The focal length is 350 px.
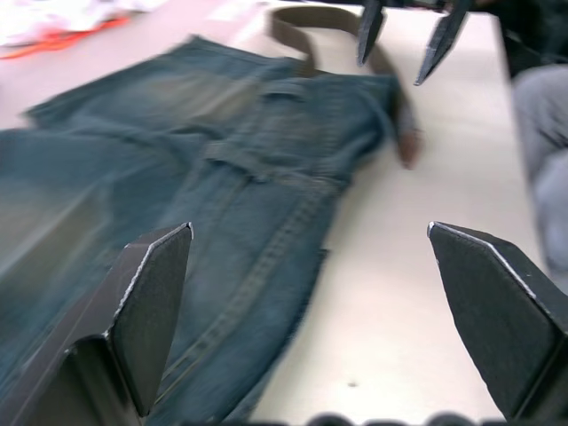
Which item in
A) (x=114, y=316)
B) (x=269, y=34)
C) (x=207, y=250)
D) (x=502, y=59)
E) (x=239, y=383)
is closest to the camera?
(x=114, y=316)

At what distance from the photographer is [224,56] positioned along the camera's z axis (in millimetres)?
500

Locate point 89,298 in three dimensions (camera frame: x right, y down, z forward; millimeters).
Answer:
(-37, 16, 65)

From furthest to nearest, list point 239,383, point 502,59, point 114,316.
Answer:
point 502,59 > point 239,383 > point 114,316

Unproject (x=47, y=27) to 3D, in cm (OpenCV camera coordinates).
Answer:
(-38.4, -29.9, 55.9)

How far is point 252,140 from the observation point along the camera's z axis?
1.062 ft

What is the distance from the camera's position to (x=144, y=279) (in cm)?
6.9

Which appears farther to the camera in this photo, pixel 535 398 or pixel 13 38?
pixel 13 38

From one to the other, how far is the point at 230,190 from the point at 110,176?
0.124 m

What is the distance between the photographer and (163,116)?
0.391 metres

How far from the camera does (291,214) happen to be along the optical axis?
25.6cm

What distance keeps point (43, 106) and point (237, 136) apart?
0.254 metres

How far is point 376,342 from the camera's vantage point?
0.669 feet

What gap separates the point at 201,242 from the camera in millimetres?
248

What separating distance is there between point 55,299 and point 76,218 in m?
0.080

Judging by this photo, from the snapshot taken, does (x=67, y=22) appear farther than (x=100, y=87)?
Yes

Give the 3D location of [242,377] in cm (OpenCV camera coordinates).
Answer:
(-2.3, 9.2, 19.2)

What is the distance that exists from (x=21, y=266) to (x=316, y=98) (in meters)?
0.298

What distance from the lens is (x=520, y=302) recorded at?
0.211ft

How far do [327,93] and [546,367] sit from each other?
13.29 inches

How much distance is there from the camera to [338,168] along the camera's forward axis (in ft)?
0.936

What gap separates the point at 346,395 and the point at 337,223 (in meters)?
0.125
